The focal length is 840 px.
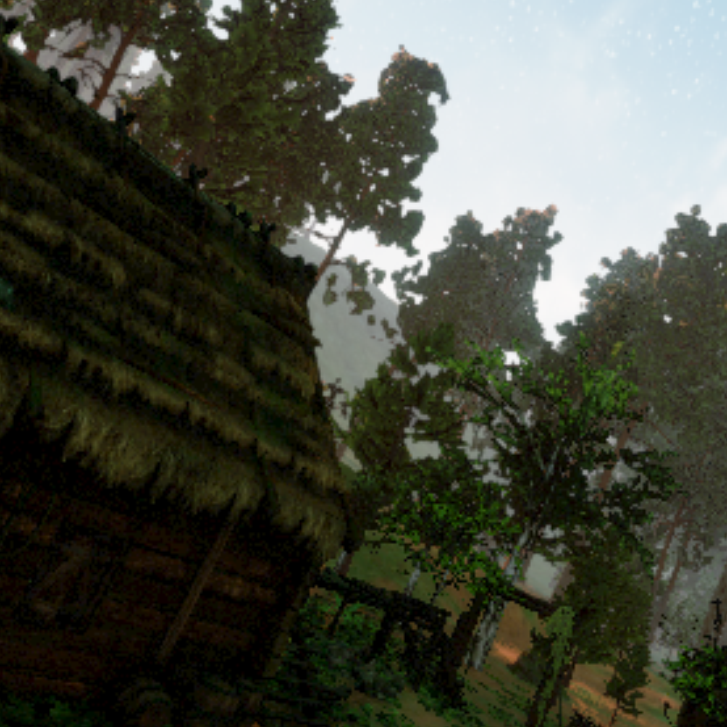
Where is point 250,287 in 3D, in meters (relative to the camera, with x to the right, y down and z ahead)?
(-2.00, -1.47, 15.84)

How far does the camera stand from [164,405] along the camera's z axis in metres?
12.1

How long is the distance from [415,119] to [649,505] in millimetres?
36769

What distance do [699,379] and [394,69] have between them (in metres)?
34.5

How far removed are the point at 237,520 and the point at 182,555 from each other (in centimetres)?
97

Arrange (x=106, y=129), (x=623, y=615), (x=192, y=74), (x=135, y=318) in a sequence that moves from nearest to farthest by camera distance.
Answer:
(x=135, y=318), (x=106, y=129), (x=623, y=615), (x=192, y=74)

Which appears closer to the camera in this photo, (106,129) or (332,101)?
(106,129)

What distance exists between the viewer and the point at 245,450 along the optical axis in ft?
44.0

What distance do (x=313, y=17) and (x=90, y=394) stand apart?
47.8 m

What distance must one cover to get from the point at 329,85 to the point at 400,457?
27645mm

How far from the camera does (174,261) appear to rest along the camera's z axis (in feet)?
47.1

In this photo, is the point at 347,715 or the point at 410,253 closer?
the point at 347,715

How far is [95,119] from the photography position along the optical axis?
1410 centimetres

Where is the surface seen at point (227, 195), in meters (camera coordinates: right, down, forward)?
(-7.98, -10.35, 51.57)

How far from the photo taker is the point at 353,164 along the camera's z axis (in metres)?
61.1

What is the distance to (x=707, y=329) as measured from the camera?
67.9 metres

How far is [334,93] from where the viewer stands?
58235 millimetres

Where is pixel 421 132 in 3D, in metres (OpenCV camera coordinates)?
(4.42, -17.16, 60.59)

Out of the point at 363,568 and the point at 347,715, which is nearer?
the point at 347,715

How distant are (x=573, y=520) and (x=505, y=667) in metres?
9.49

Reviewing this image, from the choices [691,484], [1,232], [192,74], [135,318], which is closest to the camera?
[1,232]

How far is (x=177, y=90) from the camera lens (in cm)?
5391

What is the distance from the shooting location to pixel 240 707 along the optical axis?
509 inches
